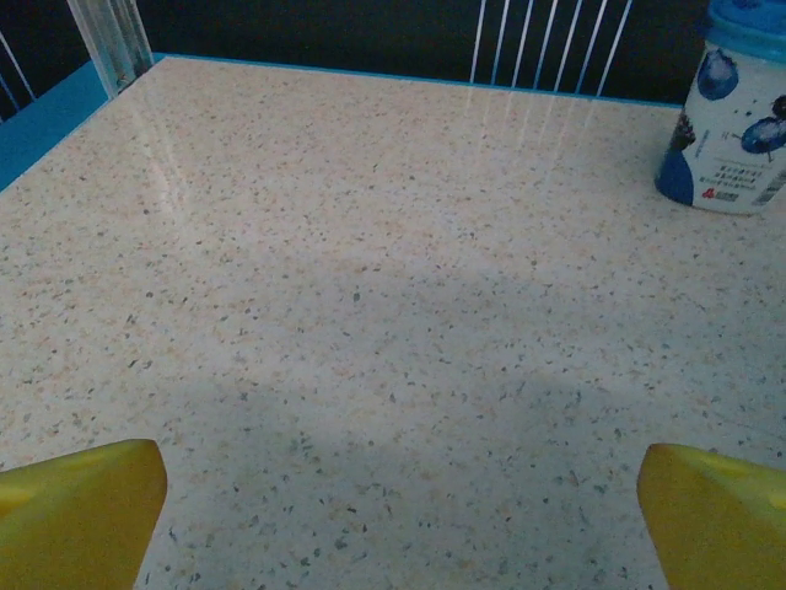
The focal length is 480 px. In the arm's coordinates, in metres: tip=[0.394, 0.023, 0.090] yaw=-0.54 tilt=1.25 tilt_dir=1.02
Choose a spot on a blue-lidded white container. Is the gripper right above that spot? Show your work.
Blue-lidded white container: at (737, 123)
Spot straight below the gripper: (385, 578)
Offset right in the image ≈ 0.174 m
Offset up in the image ≈ 0.196 m
Image right, in the arm's axes = (cos(yaw), sin(yaw)) = (cos(-0.54), sin(-0.54)) = (0.858, -0.514)
Image up, in the arm's axes = (-sin(yaw), cos(yaw)) = (0.514, 0.858)
Move = offset right × image right + offset up × image up = 0.174 × (0.858, -0.514) + 0.196 × (0.514, 0.858) = (0.250, 0.079) m
Goal = tip + move = (0.394, 0.023) + (0.250, 0.079) = (0.644, 0.102) m
Distance to move = √(0.250² + 0.079²) = 0.262 m
Lined up (within 0.02 m)? 0.262 ≥ 0.02, so no
